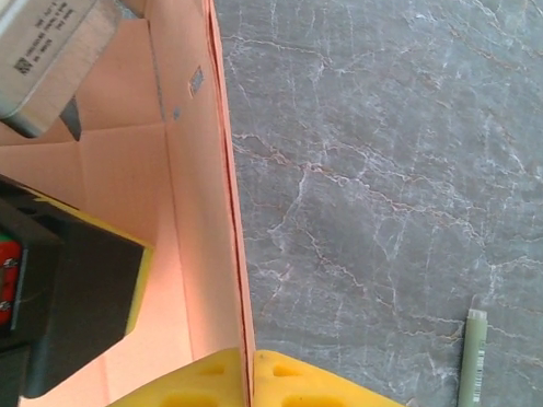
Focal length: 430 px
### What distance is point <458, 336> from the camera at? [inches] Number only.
10

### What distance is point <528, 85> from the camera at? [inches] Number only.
12

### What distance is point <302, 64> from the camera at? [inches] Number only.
9

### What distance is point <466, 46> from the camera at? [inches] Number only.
11

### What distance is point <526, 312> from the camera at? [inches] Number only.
11

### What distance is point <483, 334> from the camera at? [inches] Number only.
10

